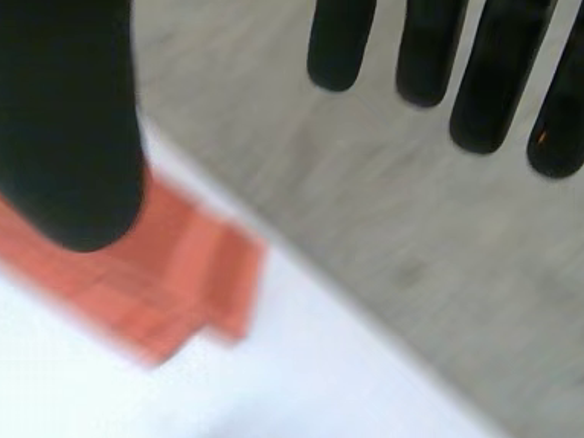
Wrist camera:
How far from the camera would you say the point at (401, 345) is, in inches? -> about 25.1in
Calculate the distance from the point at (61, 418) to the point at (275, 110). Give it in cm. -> about 42.4cm
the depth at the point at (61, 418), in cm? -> about 35.2cm
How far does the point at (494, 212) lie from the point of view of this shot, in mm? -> about 592mm
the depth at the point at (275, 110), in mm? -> about 687mm
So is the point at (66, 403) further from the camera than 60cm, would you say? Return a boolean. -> false
